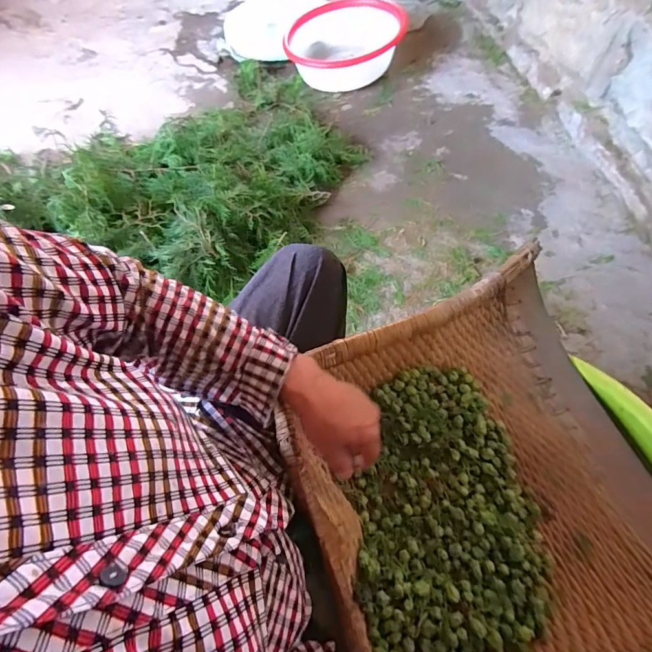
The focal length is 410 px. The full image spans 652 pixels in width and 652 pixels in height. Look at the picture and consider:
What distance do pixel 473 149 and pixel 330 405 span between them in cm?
98.6

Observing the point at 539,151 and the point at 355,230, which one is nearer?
the point at 355,230

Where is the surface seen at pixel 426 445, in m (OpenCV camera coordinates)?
(0.128, 0.155, 0.538)

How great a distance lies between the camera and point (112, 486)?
0.685 ft

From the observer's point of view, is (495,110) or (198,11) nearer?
(495,110)

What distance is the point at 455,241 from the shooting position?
0.97m

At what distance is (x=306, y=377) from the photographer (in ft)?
1.22

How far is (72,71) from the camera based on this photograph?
4.425 ft

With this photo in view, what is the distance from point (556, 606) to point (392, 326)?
0.36 metres

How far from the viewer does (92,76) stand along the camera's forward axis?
133.1 centimetres

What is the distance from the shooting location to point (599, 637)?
1.445 ft

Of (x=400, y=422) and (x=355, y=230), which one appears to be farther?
(x=355, y=230)

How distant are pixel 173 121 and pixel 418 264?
2.321 ft

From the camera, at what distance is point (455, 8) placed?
1461 millimetres

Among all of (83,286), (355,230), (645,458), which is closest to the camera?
(83,286)

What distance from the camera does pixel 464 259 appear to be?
0.94 m

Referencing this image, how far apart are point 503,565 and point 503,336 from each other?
0.29 m

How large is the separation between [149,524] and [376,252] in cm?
81.5

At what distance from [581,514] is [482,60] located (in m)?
1.32

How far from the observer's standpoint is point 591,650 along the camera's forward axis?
1.409 ft

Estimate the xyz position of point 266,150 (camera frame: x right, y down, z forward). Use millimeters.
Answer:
(-161, -464, 1074)

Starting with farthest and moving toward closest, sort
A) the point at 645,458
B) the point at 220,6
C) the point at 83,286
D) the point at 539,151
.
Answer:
the point at 220,6 → the point at 539,151 → the point at 645,458 → the point at 83,286

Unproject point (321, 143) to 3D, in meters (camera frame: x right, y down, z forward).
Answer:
(-0.016, -0.465, 1.050)
